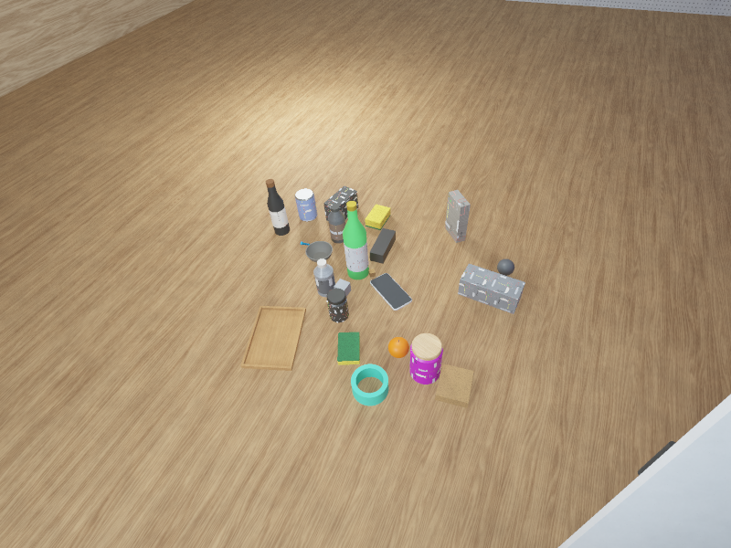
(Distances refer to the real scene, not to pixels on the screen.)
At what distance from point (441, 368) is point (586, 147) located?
1.364m

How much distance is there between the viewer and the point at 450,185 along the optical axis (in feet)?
6.152

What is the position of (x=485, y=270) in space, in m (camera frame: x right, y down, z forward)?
(0.386, -0.010, 1.440)

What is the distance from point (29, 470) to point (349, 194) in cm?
128.6

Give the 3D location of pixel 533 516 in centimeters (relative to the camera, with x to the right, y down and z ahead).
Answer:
(38.2, 55.3, 102.0)

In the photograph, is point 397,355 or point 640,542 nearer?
point 640,542

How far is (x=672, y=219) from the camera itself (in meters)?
1.659

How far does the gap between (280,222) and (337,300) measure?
48.6 cm

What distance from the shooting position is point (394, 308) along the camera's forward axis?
1441 mm

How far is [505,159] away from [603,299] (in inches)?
32.27

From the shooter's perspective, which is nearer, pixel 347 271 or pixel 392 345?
pixel 392 345

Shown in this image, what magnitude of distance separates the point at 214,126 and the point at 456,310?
65.41 inches

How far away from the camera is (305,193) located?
1.716 meters

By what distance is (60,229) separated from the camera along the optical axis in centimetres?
182.5

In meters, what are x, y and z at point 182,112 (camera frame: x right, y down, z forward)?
(-1.006, -0.885, 2.458)

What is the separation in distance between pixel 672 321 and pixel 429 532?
3.164 feet

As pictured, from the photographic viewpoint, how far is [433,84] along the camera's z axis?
8.258 feet

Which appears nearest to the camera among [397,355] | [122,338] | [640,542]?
[640,542]

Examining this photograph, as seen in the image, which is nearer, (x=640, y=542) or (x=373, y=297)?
(x=640, y=542)

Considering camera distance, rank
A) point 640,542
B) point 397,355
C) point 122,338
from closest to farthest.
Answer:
point 640,542 → point 397,355 → point 122,338

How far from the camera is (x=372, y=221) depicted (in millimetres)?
1695

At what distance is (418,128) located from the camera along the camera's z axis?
2.204 m

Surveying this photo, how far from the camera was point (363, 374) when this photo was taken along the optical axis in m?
1.268
